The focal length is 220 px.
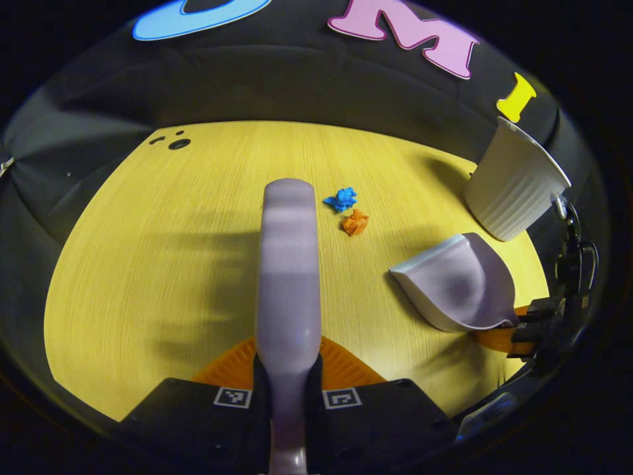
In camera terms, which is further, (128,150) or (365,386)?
(128,150)

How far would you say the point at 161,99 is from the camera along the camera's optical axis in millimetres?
288

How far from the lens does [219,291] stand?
0.652ft

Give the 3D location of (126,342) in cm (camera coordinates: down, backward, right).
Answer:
(13.3, -13.1, -20.3)

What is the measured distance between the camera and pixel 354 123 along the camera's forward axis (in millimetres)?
465

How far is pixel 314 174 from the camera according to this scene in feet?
1.125

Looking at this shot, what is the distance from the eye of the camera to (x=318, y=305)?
0.114 meters

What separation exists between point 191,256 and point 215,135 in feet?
1.111

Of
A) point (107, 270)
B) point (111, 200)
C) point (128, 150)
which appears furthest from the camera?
point (128, 150)

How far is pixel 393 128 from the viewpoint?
475mm

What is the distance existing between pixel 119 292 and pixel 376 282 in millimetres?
319

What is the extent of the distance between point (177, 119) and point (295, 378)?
60.1cm

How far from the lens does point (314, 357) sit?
0.323 ft

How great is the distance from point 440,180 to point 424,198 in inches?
5.15

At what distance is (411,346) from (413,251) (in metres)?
0.150

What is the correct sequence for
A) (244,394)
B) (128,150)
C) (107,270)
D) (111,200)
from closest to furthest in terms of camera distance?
(244,394) → (107,270) → (111,200) → (128,150)

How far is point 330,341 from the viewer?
124mm

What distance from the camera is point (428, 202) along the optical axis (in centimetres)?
36.9

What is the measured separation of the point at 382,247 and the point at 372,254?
0.91 inches

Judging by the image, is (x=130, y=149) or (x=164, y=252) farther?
(x=130, y=149)

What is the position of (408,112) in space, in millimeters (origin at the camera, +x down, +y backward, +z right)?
(-358, -414, 251)

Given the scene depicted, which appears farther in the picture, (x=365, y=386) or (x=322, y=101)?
(x=322, y=101)

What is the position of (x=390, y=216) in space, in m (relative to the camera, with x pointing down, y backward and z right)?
(-0.037, -0.319, 0.118)
